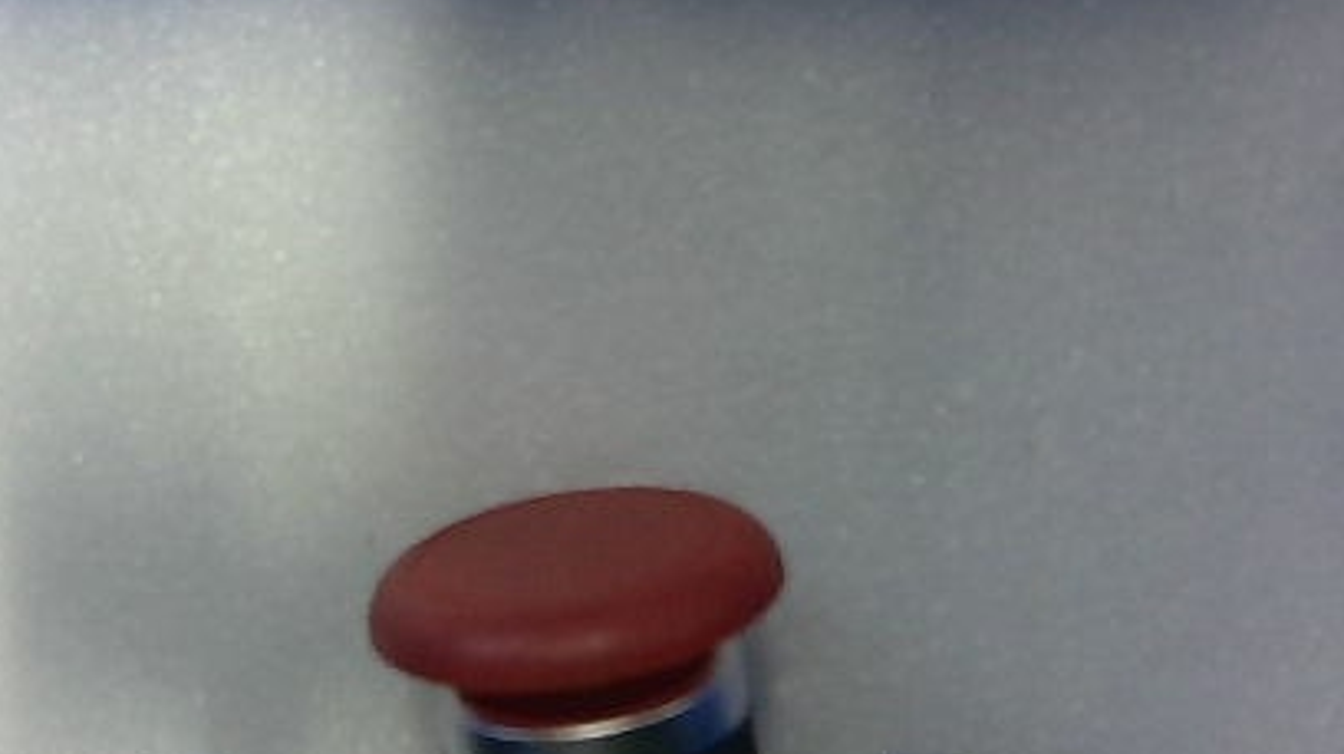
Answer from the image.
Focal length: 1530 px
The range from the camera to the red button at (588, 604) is 5.2in.
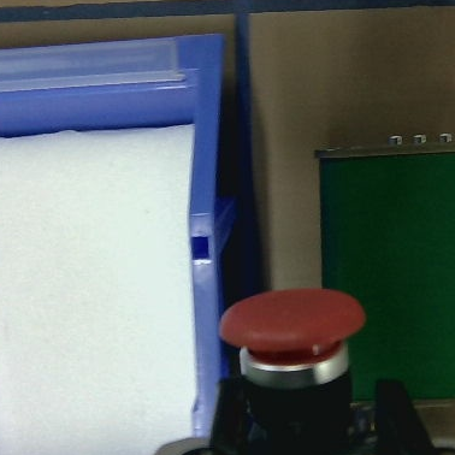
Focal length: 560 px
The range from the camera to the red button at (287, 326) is 5.8in.
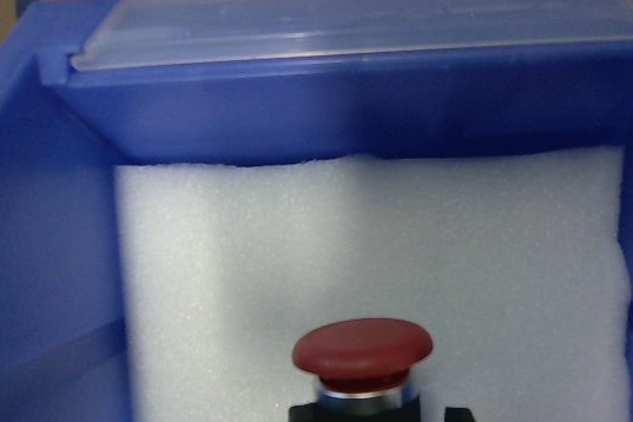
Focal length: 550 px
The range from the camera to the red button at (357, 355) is 5.8in.
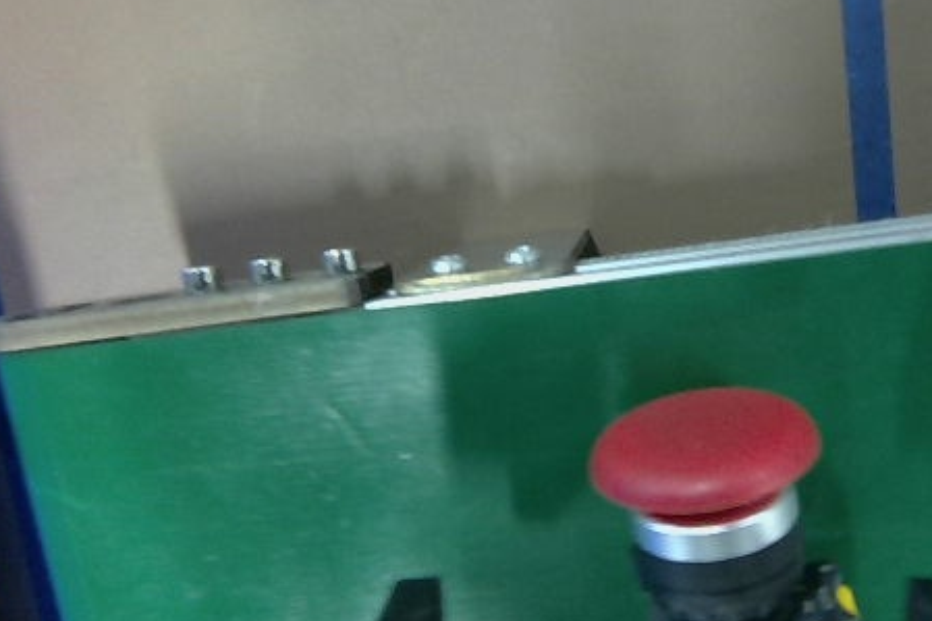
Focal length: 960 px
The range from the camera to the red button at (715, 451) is 6.6in.
